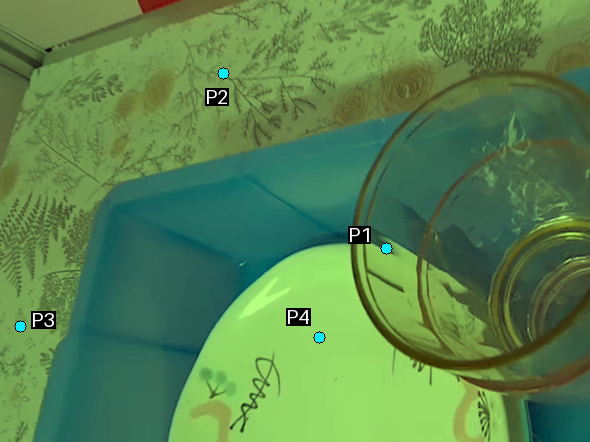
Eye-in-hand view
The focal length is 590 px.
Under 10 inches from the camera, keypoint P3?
No
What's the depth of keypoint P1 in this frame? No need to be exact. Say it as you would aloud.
Seven inches
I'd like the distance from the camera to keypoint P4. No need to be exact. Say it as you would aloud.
Twelve inches
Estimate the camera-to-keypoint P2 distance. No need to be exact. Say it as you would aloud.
Twenty inches
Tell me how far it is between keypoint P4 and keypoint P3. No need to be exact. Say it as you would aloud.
Fourteen inches
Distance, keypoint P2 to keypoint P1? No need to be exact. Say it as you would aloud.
Fourteen inches
